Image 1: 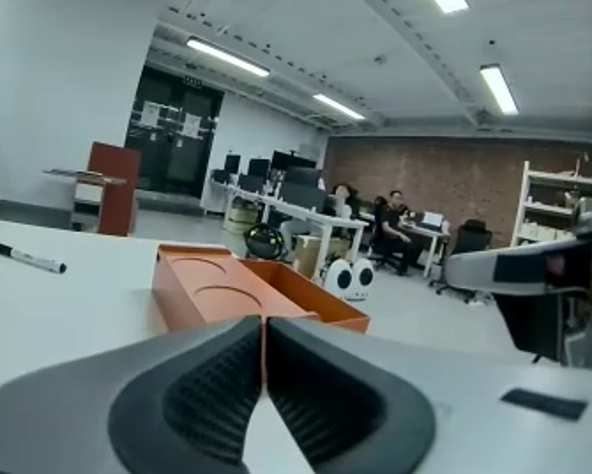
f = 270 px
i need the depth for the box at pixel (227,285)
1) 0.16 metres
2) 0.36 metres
2
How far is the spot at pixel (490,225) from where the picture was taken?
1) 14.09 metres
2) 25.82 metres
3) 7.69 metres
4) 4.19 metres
4
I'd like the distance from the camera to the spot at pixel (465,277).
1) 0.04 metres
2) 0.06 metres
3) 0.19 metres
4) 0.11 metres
3
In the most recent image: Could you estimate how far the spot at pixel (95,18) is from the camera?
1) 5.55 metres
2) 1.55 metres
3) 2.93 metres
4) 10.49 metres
2
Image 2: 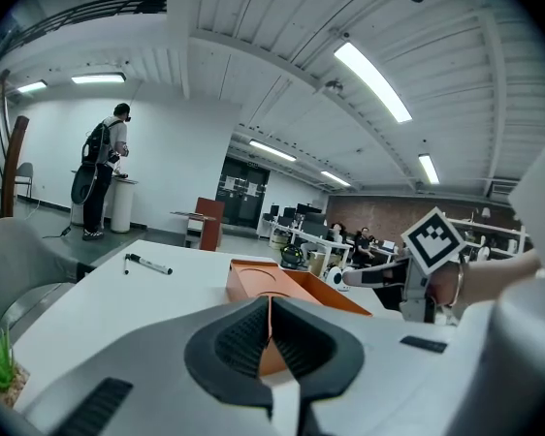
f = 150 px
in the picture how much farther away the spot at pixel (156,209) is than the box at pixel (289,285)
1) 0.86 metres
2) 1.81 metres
2
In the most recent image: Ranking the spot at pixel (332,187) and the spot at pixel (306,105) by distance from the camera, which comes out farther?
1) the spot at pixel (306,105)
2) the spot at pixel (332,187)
2
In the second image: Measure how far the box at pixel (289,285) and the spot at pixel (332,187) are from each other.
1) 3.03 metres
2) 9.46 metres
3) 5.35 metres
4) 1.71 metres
3
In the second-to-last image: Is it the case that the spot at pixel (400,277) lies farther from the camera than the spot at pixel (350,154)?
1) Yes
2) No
2
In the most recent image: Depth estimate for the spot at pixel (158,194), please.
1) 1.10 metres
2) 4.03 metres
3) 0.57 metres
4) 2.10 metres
4
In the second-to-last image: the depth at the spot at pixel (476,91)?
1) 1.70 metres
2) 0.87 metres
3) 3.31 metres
3
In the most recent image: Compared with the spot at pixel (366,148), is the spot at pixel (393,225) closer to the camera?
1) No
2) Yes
1
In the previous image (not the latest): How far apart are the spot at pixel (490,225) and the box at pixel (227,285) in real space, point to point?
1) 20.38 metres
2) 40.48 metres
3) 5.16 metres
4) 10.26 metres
3
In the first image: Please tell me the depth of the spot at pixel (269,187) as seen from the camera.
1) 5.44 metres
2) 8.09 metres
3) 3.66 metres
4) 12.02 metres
3
